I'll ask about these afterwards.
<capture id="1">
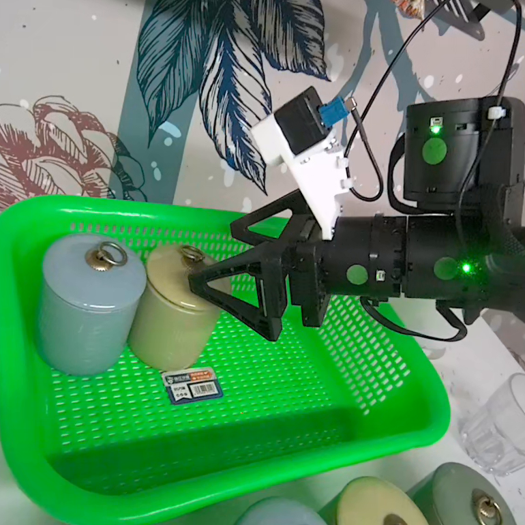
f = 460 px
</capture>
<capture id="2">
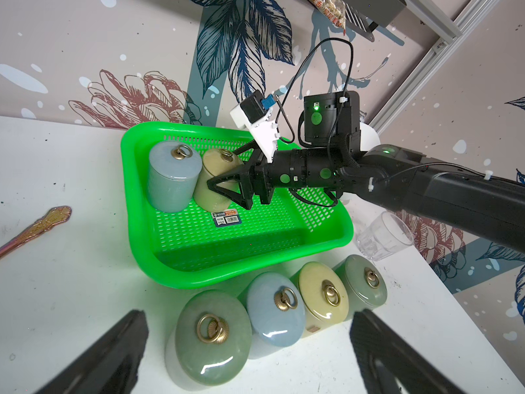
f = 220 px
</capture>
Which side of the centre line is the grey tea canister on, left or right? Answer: left
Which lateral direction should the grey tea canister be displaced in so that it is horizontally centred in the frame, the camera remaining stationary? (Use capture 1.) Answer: right
